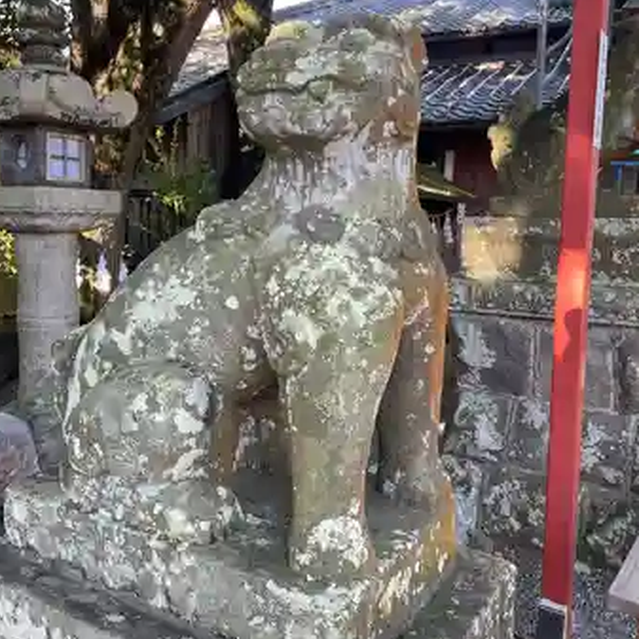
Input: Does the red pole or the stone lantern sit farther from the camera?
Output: The stone lantern.
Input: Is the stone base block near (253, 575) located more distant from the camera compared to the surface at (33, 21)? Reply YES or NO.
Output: NO.
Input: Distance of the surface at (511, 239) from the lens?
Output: Approximately 3.13 metres.
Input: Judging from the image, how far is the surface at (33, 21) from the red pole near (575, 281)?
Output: Approximately 2.53 metres.
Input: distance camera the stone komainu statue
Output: Approximately 1.81 metres.
